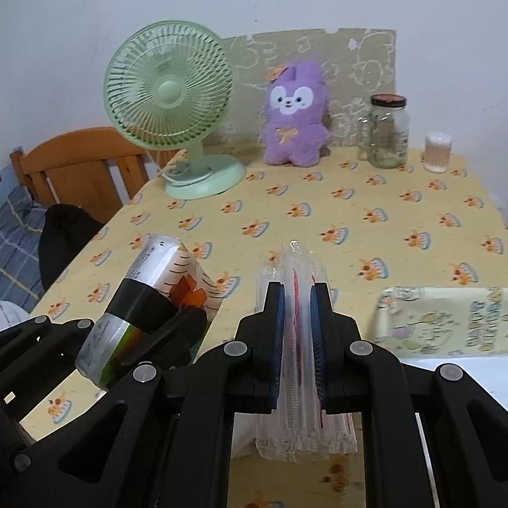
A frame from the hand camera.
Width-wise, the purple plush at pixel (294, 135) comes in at 11.9 cm.
